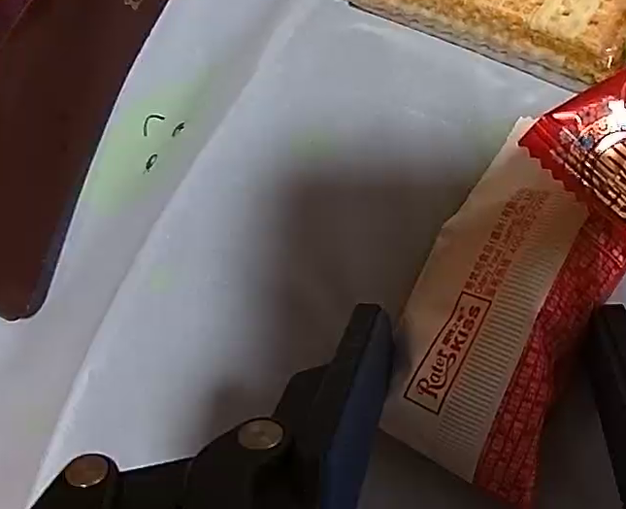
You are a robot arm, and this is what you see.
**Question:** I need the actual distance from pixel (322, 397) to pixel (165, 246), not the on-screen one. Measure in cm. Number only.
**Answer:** 9.0

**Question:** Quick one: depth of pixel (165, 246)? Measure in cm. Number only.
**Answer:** 17.0

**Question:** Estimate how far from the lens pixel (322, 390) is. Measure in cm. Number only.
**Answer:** 9.8

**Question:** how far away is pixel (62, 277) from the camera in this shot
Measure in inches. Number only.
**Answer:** 7.7

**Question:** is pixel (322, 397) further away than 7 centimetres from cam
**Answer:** yep

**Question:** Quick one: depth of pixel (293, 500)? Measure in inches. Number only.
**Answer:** 3.1

